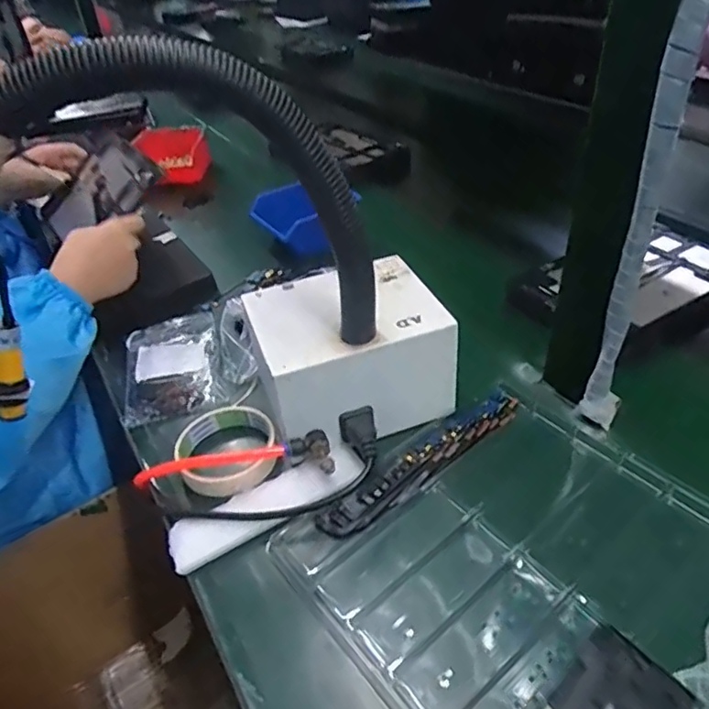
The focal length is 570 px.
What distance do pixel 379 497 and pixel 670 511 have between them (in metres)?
0.220

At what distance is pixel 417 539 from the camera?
42.4 centimetres

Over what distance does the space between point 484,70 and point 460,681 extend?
4.561 feet

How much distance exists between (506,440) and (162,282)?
448 millimetres

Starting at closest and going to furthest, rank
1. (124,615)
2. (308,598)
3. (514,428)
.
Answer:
1. (308,598)
2. (514,428)
3. (124,615)

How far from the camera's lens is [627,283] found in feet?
1.405

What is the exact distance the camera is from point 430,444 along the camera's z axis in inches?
19.48

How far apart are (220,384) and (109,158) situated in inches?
16.83

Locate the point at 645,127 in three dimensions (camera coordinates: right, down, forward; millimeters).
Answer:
(180, -141, 356)

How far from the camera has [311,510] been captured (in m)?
0.445

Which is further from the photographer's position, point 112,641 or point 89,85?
point 112,641

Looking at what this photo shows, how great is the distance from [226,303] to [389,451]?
11.40 inches

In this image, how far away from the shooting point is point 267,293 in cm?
52.6

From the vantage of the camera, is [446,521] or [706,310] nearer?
[446,521]

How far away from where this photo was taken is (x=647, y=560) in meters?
0.403

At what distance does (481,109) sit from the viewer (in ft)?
4.903

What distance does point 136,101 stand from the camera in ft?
4.354

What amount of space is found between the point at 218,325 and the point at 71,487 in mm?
286

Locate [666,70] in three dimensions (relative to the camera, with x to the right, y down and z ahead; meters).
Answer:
(0.182, -0.165, 0.335)

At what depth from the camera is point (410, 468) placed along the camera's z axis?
47.8 cm

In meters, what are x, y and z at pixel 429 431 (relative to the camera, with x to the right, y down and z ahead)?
(0.066, 0.068, 0.505)

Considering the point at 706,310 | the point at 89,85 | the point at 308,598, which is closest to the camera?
the point at 89,85

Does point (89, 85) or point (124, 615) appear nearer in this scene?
point (89, 85)
